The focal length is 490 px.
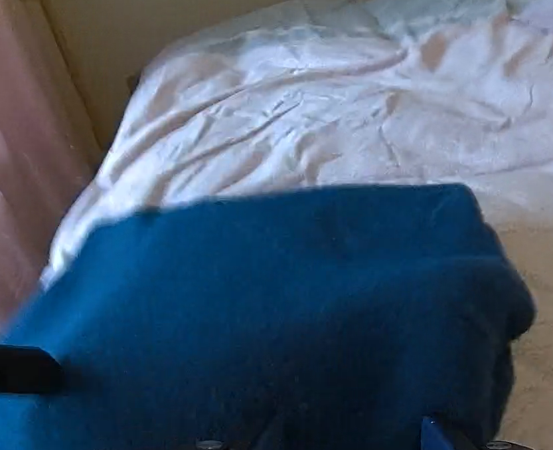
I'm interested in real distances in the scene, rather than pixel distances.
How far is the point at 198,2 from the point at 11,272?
104.2 centimetres

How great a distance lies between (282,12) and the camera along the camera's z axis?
1.000 m

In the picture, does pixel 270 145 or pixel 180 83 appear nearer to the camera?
pixel 270 145

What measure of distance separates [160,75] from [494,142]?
50.8cm

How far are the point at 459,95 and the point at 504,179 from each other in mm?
198

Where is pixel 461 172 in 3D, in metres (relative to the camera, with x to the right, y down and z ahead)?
(0.156, -0.048, 0.403)

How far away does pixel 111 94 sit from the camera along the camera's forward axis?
5.577ft

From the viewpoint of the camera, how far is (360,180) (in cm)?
40.8

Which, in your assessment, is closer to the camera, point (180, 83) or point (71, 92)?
point (180, 83)

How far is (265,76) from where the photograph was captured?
663 mm

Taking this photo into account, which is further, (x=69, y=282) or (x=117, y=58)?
(x=117, y=58)

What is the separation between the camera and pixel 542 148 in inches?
16.33

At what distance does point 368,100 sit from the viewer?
21.18 inches

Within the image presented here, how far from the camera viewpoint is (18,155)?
1282 millimetres

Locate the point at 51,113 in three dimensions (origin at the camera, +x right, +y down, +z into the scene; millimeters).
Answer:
(-696, -363, 1405)

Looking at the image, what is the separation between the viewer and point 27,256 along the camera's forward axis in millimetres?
1273

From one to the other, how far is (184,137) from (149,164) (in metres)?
0.054

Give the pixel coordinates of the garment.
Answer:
(267, 297)
